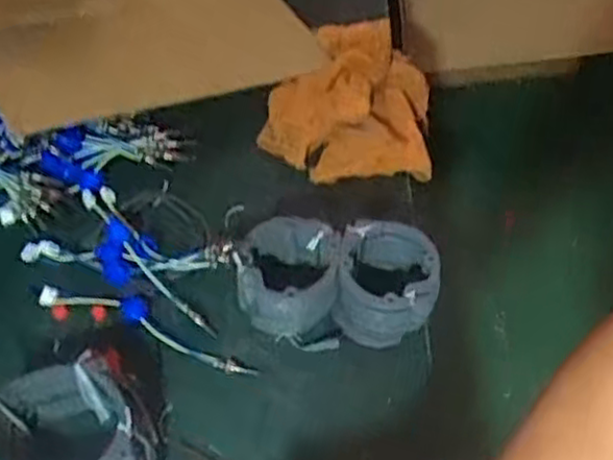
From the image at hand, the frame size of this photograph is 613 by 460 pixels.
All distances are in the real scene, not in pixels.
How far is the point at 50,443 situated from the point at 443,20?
1.389 metres

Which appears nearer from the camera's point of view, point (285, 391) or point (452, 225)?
point (285, 391)

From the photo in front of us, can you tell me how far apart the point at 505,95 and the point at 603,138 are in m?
0.305

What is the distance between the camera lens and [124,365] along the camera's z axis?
2.458ft

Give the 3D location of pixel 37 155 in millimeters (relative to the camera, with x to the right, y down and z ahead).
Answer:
(-306, -85, 865)

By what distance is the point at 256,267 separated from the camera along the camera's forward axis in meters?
0.736

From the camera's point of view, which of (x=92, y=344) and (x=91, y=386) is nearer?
(x=91, y=386)

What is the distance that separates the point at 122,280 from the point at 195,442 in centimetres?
19.3

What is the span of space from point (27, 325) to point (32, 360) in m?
0.041

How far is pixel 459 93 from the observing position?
1.999m

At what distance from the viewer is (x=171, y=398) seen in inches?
28.89

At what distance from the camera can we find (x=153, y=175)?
88.4 centimetres

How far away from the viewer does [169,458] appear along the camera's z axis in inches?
27.60

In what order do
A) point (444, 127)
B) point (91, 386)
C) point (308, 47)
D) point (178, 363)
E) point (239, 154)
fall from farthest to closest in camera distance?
point (444, 127)
point (308, 47)
point (239, 154)
point (178, 363)
point (91, 386)

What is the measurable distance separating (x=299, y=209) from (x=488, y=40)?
3.754 ft

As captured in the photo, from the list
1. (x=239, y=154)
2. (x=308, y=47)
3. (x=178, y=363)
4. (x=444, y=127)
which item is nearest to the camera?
(x=178, y=363)

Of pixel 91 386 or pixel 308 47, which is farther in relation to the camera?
pixel 308 47

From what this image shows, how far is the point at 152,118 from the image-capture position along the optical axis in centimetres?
91.4

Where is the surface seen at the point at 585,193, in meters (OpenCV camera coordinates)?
(0.817, -0.106, 2.116)

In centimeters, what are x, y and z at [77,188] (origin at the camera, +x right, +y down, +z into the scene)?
(-26.2, -4.8, 87.2)

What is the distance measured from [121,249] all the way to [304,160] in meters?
0.243

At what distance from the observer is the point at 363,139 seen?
2.869 ft

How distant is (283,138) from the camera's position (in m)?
0.904
